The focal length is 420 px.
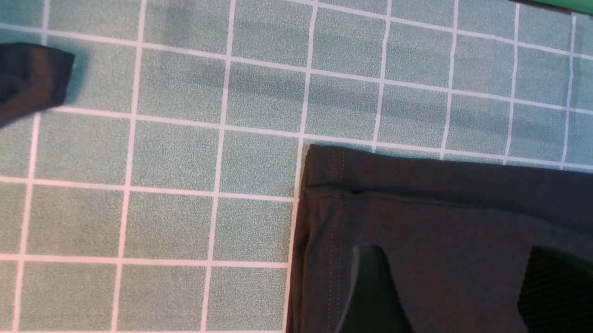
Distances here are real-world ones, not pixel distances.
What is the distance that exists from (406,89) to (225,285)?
0.161 meters

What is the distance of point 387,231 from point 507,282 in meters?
0.092

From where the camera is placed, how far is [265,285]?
24.3 centimetres

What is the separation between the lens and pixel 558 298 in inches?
4.07

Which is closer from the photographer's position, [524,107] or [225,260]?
[225,260]

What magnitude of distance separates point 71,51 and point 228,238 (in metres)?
0.128

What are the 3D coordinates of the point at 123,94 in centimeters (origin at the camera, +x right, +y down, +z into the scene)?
(-9.3, -4.1, 22.3)

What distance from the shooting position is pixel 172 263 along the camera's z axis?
0.231 metres

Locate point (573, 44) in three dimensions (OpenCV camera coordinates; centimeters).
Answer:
(19.0, -8.8, 28.9)

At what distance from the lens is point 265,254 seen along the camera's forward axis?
9.56 inches

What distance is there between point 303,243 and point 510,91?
170mm

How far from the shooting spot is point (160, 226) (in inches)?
9.02

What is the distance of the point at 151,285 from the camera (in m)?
0.229

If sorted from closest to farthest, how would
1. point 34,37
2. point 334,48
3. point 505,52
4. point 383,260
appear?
1. point 383,260
2. point 34,37
3. point 334,48
4. point 505,52

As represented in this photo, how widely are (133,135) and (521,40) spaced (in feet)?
0.827

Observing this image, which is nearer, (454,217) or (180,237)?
(180,237)

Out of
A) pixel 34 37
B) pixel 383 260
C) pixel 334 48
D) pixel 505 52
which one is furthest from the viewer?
pixel 505 52

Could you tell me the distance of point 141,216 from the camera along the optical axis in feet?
0.744

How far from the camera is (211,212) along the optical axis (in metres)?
0.235

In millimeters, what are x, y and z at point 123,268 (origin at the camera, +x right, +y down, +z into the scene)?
(-94, 52, 225)

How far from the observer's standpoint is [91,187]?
220 millimetres

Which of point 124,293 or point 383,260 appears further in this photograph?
point 124,293
